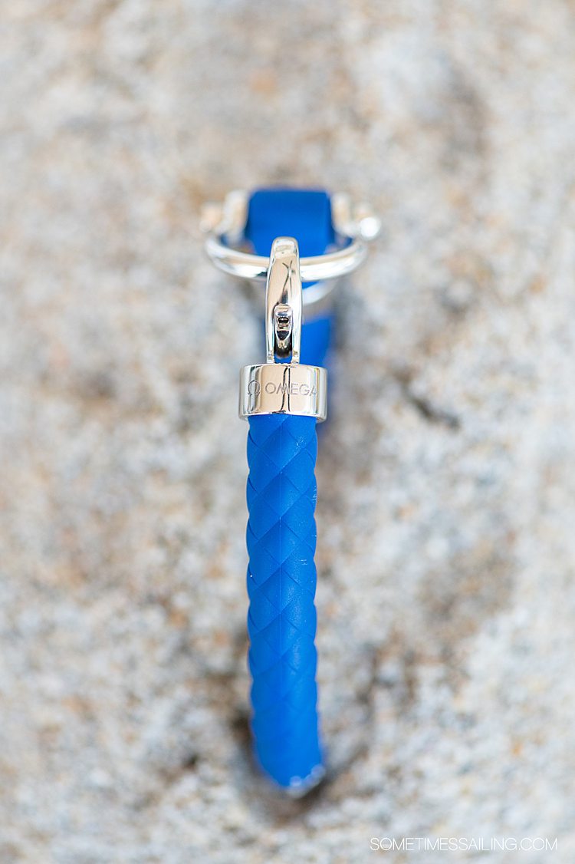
[request] how far away is the silver ring @ x=309, y=267 from the camera in this shot
[reply] The z-distance from the camera to the silver ring @ x=309, y=267 is 0.123 metres.
[request] distance from camera to point x=173, y=648?
[reply] The camera sees point x=173, y=648 at a depth of 0.139 metres.
[request] From the camera, how far is the metal hook @ x=283, y=301?
[reply] Measured from the camera, the metal hook @ x=283, y=301 is 0.115 metres away.
[request] At what distance from the camera does the braided blue strap @ x=283, y=598 appear?
[reply] From the lens, the braided blue strap @ x=283, y=598 is about 0.120 metres away.
